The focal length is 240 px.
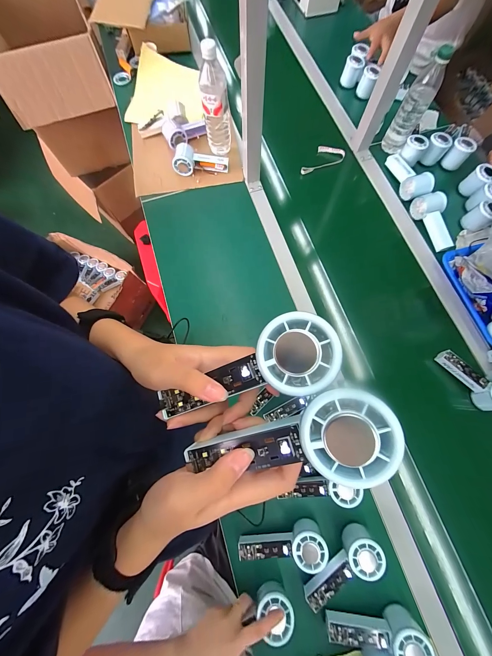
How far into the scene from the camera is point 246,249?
0.712m

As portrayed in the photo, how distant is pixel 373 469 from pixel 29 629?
0.249m

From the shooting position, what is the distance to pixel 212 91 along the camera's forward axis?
565mm

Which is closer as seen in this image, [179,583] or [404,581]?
[404,581]

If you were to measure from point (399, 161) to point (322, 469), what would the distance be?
85.1cm

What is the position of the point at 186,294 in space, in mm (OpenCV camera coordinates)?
(-173, -97, 710)

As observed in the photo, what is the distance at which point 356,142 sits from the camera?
713mm

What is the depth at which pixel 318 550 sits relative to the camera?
40.3 cm

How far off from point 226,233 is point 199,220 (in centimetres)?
8.5

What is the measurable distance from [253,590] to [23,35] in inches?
69.92

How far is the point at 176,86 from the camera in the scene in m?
0.762

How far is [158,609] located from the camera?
0.527 meters

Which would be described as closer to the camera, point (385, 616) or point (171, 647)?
point (171, 647)

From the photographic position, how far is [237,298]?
2.366 feet

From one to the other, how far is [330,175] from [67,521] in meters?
0.952

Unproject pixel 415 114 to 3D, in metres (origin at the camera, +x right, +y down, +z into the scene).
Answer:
(0.435, -0.547, 0.627)

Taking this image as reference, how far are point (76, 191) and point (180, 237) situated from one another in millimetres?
846

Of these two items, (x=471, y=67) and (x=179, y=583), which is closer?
(x=179, y=583)

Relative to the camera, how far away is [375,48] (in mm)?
768

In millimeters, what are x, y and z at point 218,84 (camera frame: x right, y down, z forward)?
(-64, -567, 567)

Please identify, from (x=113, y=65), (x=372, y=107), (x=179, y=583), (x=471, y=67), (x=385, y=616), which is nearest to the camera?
(x=385, y=616)

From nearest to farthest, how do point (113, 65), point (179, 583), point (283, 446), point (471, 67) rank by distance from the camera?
point (283, 446), point (179, 583), point (113, 65), point (471, 67)

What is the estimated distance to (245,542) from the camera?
1.439ft
